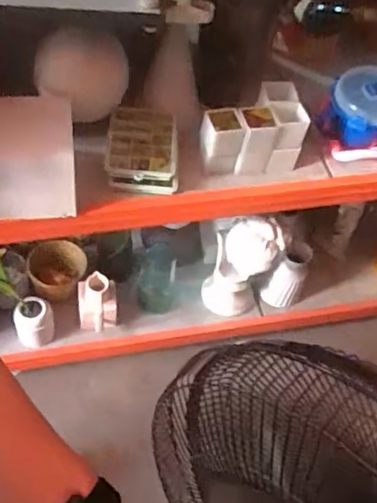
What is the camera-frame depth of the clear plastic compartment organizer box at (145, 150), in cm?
103.4
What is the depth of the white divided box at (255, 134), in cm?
103.9
